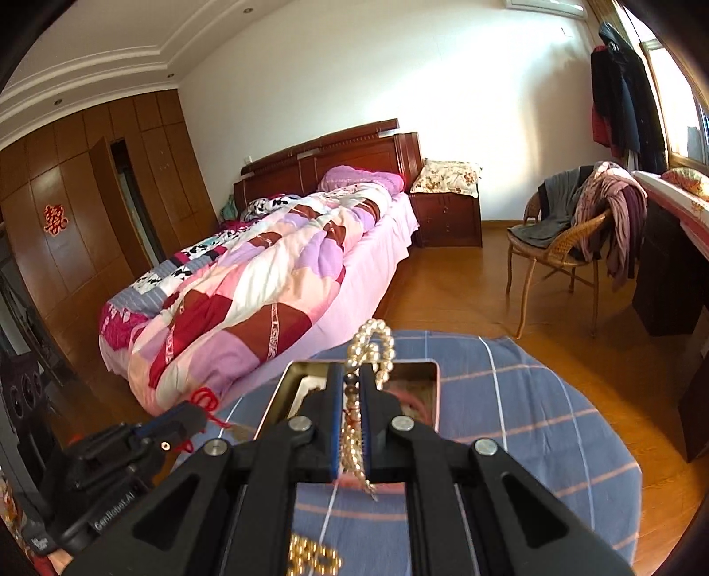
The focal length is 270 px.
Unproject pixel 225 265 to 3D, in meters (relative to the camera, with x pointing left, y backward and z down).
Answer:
(0.489, -1.017, -0.150)

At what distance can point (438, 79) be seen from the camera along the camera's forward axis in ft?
5.032

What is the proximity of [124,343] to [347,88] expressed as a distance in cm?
249.9

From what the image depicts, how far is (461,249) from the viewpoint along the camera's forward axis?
194.9 centimetres

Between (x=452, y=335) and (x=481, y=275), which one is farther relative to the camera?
(x=481, y=275)

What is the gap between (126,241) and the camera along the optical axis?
2.090 m

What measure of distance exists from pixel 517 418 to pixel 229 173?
3492mm

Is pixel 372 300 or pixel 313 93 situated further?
pixel 313 93

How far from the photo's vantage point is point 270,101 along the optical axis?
2.144 metres

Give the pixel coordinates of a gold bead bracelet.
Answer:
[377, 346]

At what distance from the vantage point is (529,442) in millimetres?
212

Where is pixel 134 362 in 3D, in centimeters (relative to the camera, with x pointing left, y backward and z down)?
(79.8, -77.9, 22.6)

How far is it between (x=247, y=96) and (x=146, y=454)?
325.4cm

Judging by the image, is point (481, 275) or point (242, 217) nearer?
point (481, 275)

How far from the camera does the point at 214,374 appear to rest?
57.4 cm

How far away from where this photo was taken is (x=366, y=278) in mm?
1195

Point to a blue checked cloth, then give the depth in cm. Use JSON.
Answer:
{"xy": [532, 421], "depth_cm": 22.9}

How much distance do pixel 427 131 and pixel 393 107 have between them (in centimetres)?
35.9

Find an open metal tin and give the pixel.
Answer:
(432,390)

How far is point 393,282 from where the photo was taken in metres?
1.787
